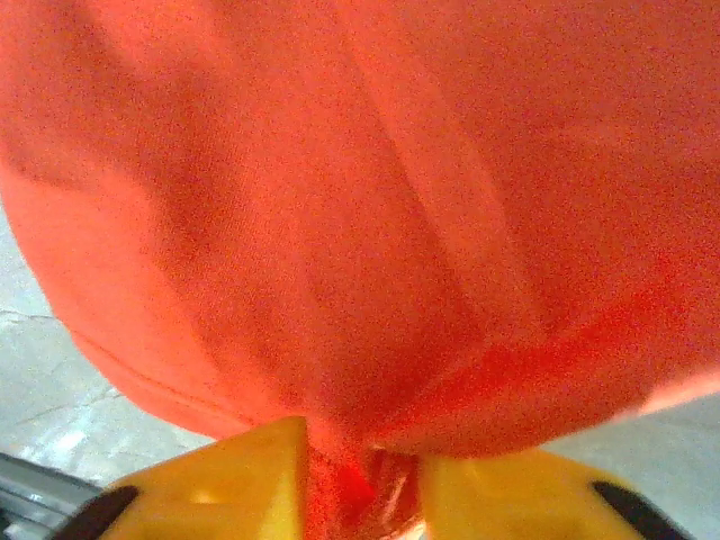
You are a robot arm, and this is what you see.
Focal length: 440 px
nearer item, the spot at (77, 425) vs the spot at (165, 280) ... The spot at (165, 280)
the spot at (386, 471) vs the spot at (407, 171) farther ... The spot at (386, 471)
more distant of the spot at (72, 345) / the spot at (302, 88) ... The spot at (72, 345)
the spot at (365, 349) camera range ... 9 cm
true distance the spot at (77, 425) to the spot at (302, 88) ... 16 cm
